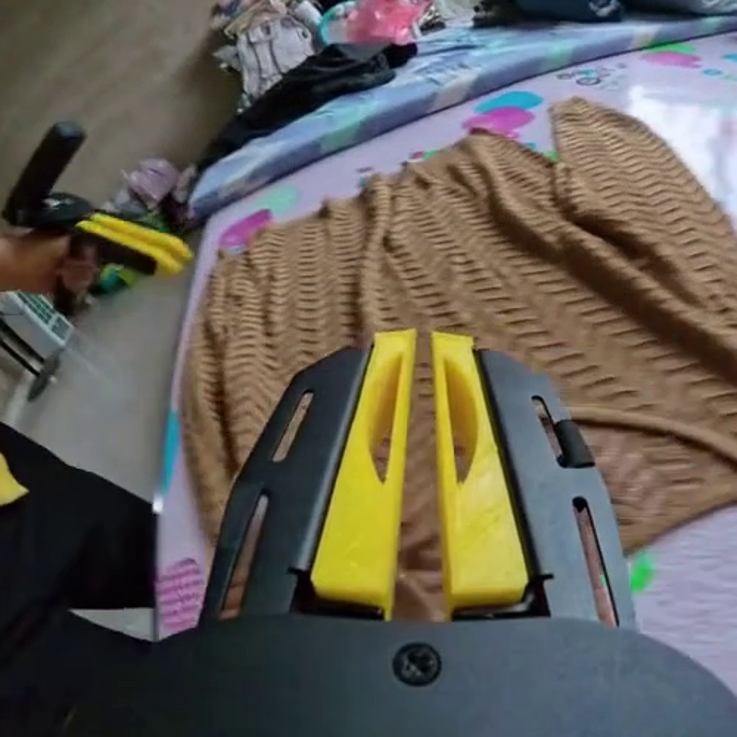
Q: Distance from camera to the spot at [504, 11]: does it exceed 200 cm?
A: No
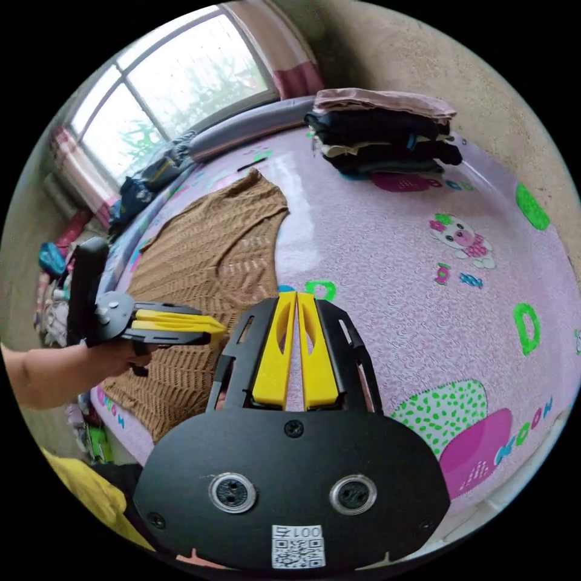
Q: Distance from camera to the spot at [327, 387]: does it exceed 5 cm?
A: Yes
